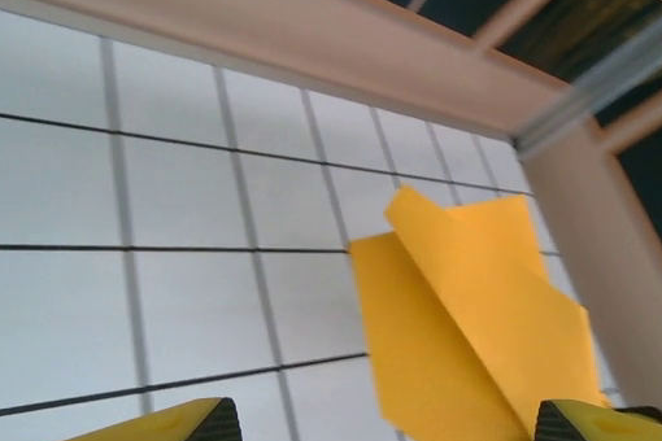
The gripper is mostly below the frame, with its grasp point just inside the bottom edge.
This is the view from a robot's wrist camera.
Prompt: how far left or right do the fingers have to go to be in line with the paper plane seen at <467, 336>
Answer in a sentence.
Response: The side offset from the fingertips to the paper plane seen at <467, 336> works out to 36 mm right.

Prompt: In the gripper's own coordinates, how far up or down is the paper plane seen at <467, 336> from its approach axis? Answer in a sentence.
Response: The gripper's vertical error to the paper plane seen at <467, 336>, expressed in its own frame, is 68 mm down.

